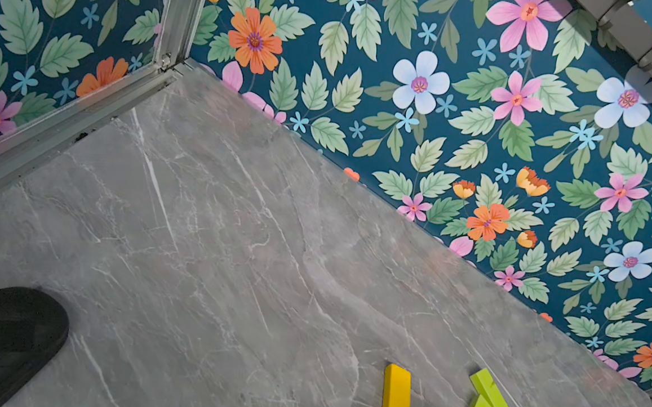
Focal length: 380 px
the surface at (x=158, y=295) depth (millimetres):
364
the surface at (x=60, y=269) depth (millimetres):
340
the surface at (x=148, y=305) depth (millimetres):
354
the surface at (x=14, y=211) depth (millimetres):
354
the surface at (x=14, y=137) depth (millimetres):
435
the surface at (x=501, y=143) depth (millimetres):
579
